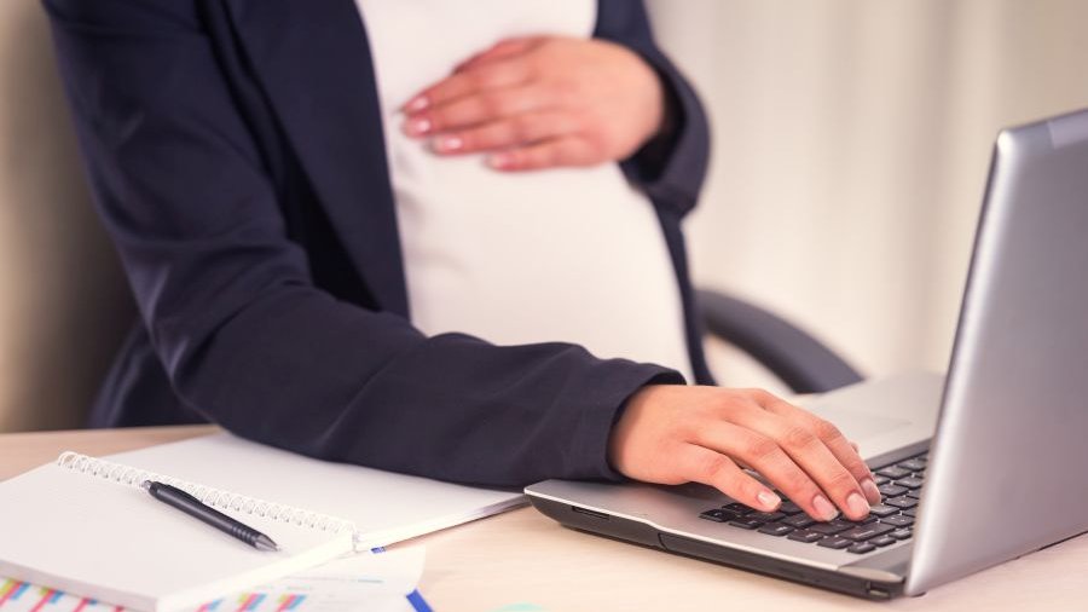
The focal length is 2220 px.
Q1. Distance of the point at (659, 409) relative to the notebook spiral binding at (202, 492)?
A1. 0.30 m

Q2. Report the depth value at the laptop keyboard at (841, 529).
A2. 1.36 m

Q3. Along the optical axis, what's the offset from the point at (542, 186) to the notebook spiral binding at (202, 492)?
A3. -0.50 m

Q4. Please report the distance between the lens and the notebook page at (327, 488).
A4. 1.53 m

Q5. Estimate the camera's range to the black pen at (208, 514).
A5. 1.39 m

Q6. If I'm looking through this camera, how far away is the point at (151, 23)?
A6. 1.78 m

